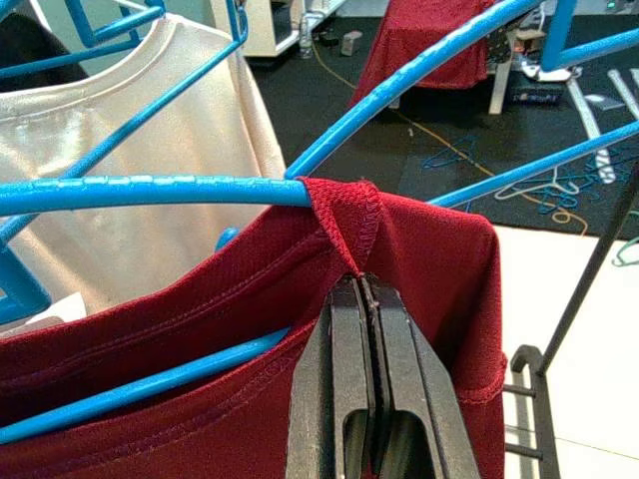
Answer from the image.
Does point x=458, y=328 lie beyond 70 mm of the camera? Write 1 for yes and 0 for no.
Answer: 1
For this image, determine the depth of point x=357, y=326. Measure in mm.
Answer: About 81 mm.
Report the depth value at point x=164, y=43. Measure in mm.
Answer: 336 mm from the camera.
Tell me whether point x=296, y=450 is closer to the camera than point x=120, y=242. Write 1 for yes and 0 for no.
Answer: 1
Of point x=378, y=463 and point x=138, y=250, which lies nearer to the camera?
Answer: Point x=378, y=463 is nearer.
